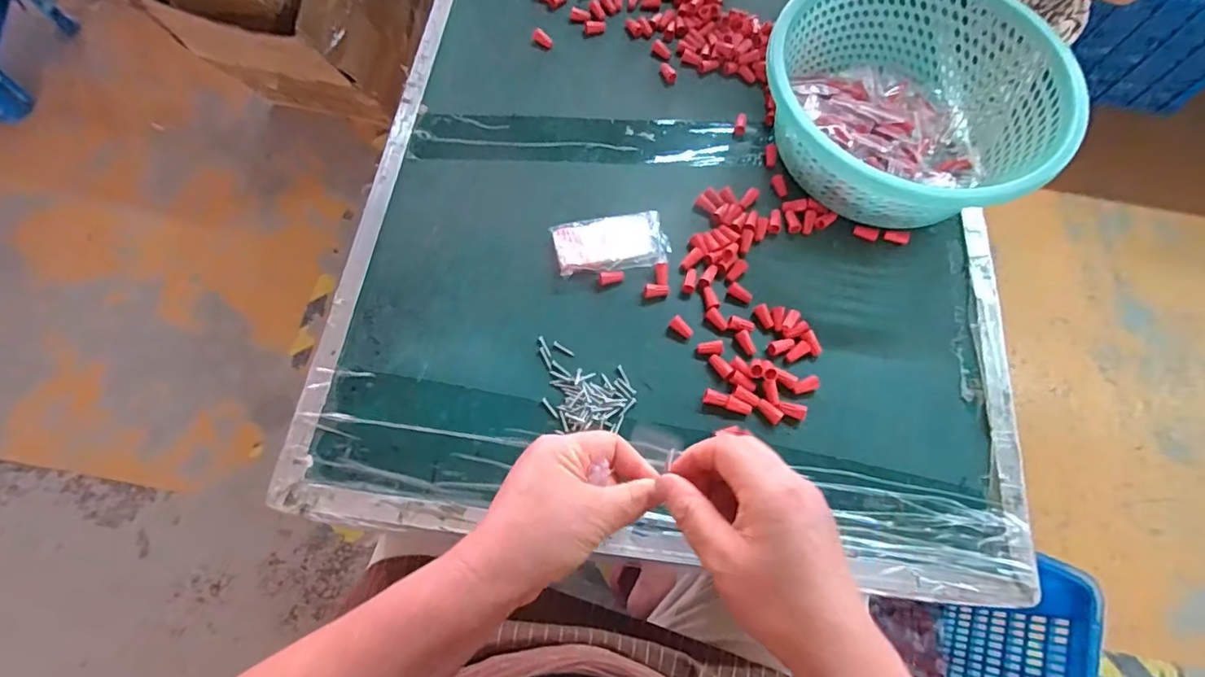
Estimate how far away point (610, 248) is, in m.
0.52
